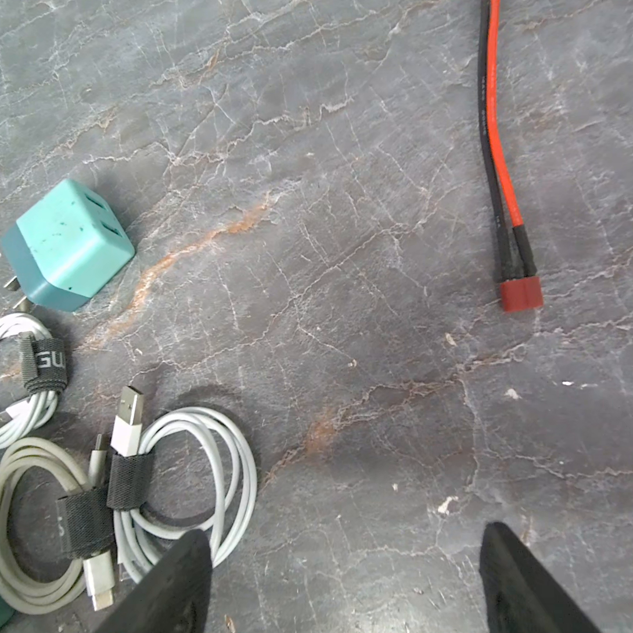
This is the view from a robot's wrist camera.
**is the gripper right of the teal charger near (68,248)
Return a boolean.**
true

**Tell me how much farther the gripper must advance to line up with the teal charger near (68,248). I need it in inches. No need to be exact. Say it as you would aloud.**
four inches

